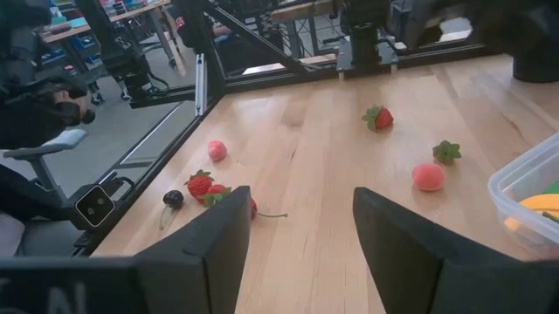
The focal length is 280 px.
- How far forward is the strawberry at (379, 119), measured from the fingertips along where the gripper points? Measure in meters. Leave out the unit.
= 0.316
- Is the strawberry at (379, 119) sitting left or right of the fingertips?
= right
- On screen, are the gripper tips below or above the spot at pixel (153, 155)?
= below
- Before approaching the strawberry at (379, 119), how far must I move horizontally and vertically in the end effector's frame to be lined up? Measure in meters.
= 0.140 to the right, 0.039 down
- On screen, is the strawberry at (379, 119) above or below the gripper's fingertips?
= above
